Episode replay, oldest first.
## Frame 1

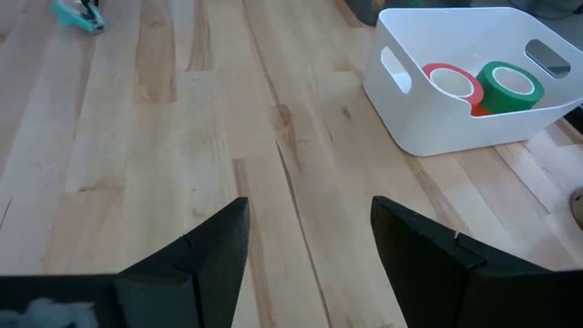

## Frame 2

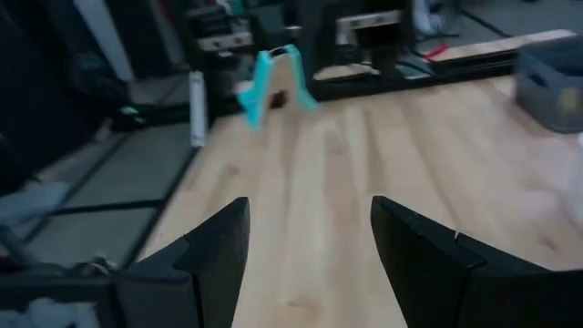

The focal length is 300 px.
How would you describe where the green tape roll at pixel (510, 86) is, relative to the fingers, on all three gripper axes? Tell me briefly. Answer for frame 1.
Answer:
Go 0.214 m right, 0.024 m up and 0.211 m forward.
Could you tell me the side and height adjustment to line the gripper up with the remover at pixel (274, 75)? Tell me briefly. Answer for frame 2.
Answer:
Shift 0.019 m left and 0.043 m up.
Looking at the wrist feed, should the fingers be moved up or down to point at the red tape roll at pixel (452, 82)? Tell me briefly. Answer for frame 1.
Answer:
That's a move up.
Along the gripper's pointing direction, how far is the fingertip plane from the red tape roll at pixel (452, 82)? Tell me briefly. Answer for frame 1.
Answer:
The red tape roll at pixel (452, 82): 0.205 m.
